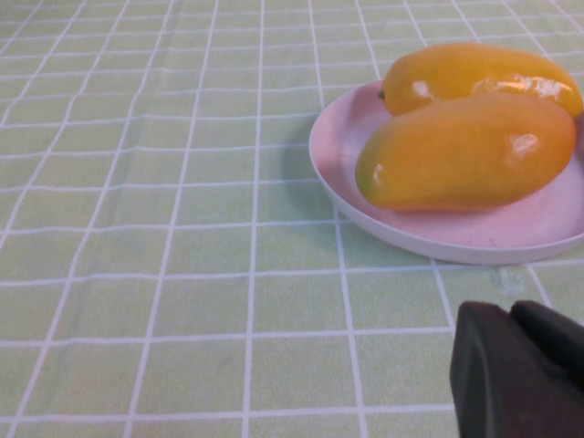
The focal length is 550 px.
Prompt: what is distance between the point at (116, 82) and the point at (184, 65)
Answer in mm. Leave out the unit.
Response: 58

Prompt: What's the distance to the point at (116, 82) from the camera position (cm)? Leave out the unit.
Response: 45.4

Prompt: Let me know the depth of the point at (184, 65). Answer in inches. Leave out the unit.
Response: 18.5

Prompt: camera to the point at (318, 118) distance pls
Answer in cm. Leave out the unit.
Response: 35.5

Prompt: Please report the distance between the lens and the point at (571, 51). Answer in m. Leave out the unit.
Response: 0.451

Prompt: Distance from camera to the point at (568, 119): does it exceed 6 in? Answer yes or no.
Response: Yes

